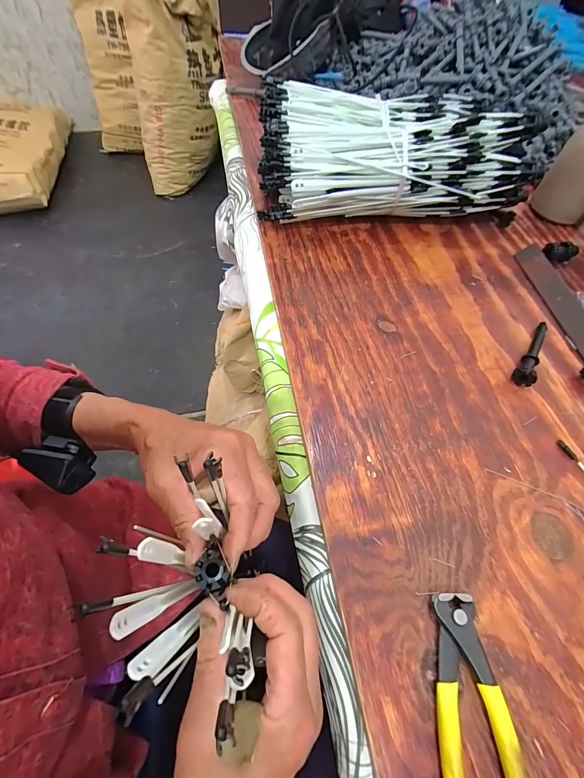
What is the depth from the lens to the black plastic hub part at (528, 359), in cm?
36.0
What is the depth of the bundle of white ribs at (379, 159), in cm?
46.7
